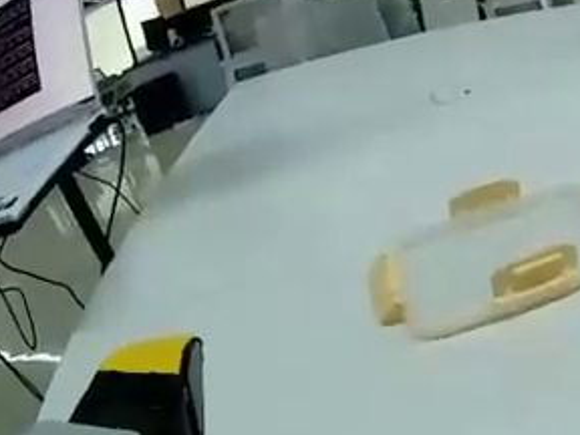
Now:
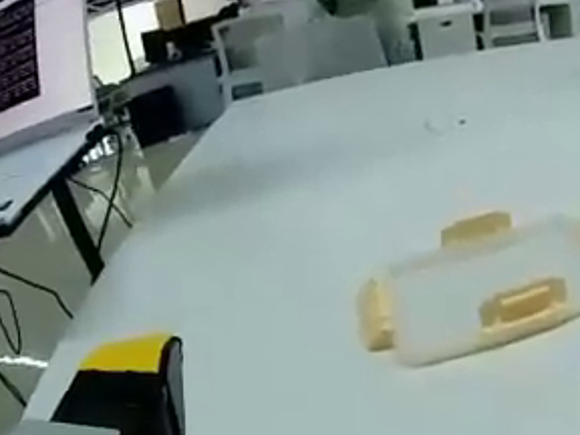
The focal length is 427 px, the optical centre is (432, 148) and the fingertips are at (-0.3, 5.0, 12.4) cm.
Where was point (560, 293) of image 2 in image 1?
[572, 260]
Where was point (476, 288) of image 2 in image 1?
[487, 258]
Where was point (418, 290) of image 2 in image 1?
[429, 262]
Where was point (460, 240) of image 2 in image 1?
[469, 210]
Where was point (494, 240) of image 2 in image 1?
[504, 208]
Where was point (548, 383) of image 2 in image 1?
[562, 353]
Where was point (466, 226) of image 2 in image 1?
[474, 195]
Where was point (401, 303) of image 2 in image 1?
[412, 276]
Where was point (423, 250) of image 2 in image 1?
[432, 222]
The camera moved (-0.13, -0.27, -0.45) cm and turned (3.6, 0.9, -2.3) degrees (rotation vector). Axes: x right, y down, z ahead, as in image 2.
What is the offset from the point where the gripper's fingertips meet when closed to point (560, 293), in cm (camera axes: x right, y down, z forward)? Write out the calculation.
Same point in image 1: (572, 260)
Lens distortion: too large to triangulate
Depth by eye ~ 26.3 cm
Right of the camera ~ 8.5 cm
Down from the camera ~ 9.6 cm
From the fingertips = (right, down, depth) - fingertips = (8.5, 9.6, 26.3) - (-0.3, 5.0, 12.4) = (8.8, 4.6, 13.9) cm
Between the fingers? no
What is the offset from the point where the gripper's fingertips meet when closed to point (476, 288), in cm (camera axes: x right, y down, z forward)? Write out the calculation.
Same point in image 1: (487, 258)
Lens distortion: small
Without the rotation = (487, 258) rotated by (-3.6, -0.9, 2.3) degrees = (476, 289)
Disparity in y = 289 - 288 = 1 px, too small to triangulate
Depth by eye ~ 31.0 cm
Right of the camera ~ 3.3 cm
Down from the camera ~ 10.6 cm
From the fingertips = (right, down, depth) - fingertips = (3.3, 10.6, 31.0) - (-0.3, 5.0, 12.4) = (3.6, 5.6, 18.6) cm
Between the fingers? no
